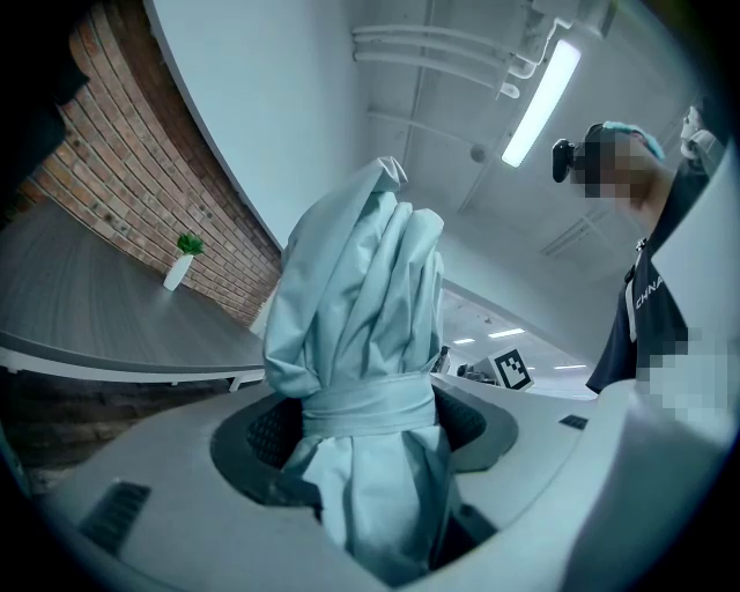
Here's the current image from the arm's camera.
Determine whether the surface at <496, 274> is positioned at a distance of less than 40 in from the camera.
no
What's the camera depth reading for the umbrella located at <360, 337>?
~3 in
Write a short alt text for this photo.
A bundle of pale blue fabric tied with a band stands upright in front of the camera, in a room with a brick wall.
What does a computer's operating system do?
It manages the computer's hardware and lets other programs run on it.
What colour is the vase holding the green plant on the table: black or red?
White
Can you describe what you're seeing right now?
I see a pale, gathered bundle of fabric close up, with a grey table and small potted plant by a brick wall on the left, and a person in a dark shirt on the right.
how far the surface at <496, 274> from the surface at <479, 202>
~41 in
